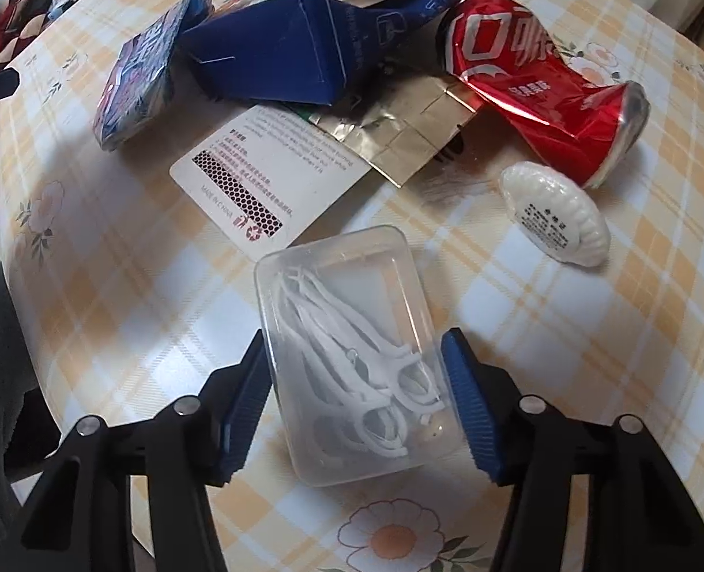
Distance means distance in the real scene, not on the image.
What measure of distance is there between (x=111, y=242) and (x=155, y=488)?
0.480 feet

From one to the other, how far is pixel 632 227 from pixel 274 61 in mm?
181

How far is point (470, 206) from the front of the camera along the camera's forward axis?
0.467ft

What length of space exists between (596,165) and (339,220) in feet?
0.345

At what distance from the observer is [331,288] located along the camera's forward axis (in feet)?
0.392

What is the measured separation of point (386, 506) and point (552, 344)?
0.089 meters

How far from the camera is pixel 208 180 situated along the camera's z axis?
0.445 ft

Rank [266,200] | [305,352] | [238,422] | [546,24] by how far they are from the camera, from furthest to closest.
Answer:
[546,24]
[266,200]
[305,352]
[238,422]

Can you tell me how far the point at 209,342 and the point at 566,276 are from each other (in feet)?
0.496

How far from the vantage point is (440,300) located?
134mm

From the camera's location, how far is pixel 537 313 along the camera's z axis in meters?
0.129

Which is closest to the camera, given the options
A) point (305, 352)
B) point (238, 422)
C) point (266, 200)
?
point (238, 422)

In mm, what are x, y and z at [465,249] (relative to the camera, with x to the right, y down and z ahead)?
(46, -14, 138)

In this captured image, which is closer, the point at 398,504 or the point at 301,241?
the point at 398,504

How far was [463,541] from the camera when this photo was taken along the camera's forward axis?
108 mm

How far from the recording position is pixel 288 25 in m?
0.096

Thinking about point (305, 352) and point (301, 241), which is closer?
point (305, 352)

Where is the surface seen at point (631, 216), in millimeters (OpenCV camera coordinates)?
(140, -31, 134)

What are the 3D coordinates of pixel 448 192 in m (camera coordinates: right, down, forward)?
(0.042, -0.040, 0.145)

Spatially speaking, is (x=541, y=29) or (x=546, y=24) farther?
(x=546, y=24)

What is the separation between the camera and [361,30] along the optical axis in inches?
3.80

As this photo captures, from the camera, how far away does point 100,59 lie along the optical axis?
0.680 feet

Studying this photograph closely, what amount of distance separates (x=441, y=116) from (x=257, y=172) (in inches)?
3.02
